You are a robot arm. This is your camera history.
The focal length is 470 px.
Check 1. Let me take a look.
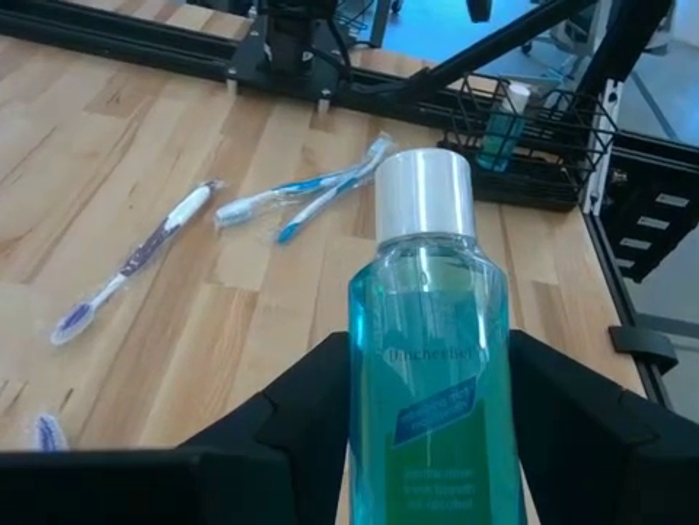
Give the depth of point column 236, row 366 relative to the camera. 33 cm
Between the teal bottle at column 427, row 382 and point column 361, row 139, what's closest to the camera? the teal bottle at column 427, row 382
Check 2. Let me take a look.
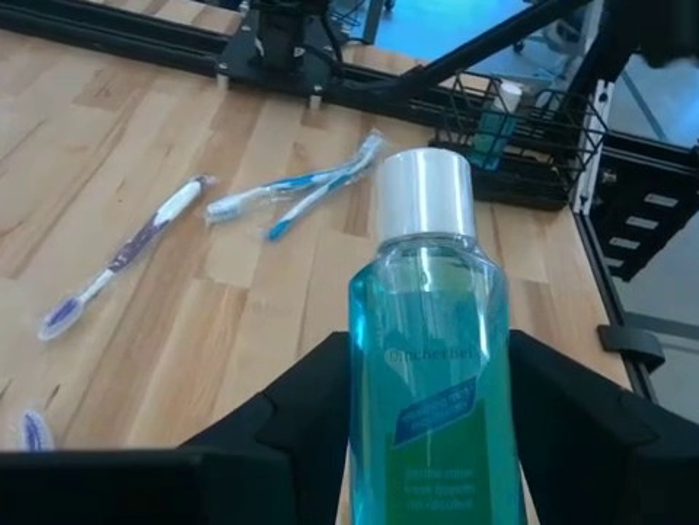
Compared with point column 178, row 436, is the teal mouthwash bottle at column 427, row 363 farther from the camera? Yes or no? no
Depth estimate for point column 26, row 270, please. 35 cm
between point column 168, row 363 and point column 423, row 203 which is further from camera point column 168, row 363
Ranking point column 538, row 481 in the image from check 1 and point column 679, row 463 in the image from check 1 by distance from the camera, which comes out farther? point column 538, row 481 in the image from check 1
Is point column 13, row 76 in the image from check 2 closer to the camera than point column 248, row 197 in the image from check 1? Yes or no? no
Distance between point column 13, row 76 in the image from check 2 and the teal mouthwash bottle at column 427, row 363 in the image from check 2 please 58 cm
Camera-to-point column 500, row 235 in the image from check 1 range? 47 cm
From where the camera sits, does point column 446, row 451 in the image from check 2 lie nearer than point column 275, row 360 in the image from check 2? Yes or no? yes
